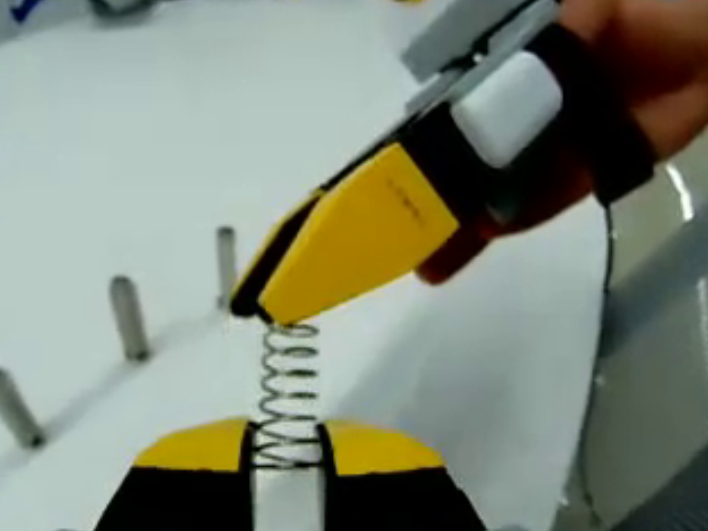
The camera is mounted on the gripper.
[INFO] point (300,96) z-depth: 60.0 cm
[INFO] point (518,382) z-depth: 27.8 cm
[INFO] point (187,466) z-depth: 8.2 cm
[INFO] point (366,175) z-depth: 11.2 cm
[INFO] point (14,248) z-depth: 30.7 cm
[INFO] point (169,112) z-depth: 52.3 cm
